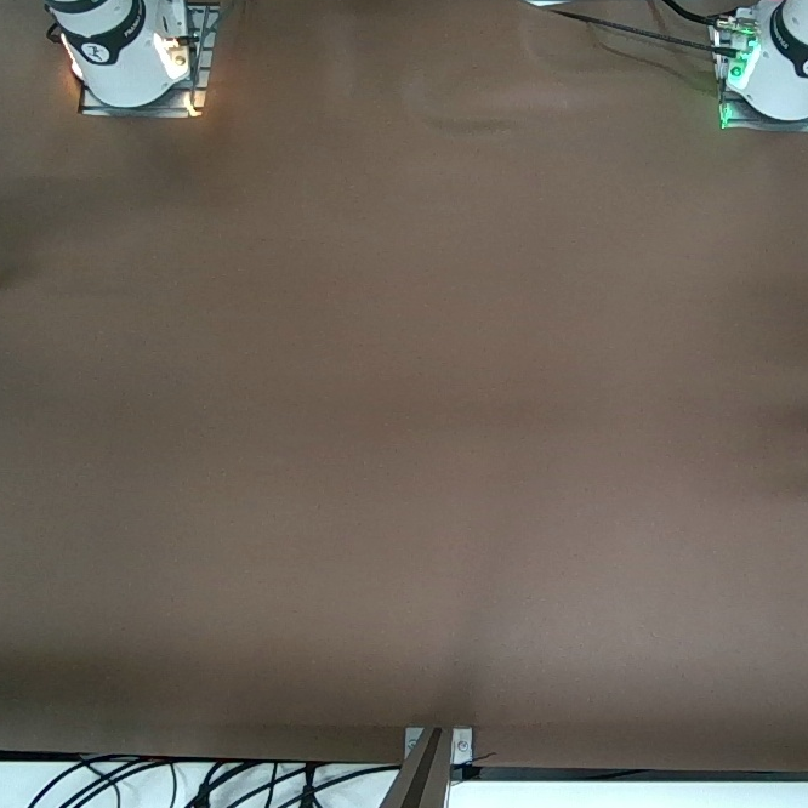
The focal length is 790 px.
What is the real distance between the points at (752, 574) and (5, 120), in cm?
129.8
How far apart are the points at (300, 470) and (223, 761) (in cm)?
36.4
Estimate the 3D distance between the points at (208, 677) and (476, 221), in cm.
73.0
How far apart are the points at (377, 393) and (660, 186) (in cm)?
53.7
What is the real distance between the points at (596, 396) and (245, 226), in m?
0.58
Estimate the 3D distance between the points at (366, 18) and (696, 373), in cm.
77.9
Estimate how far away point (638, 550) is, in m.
1.03
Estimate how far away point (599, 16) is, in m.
1.30
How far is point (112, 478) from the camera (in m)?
1.06
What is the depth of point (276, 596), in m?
1.02
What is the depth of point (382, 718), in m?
0.97
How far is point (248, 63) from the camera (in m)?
1.29
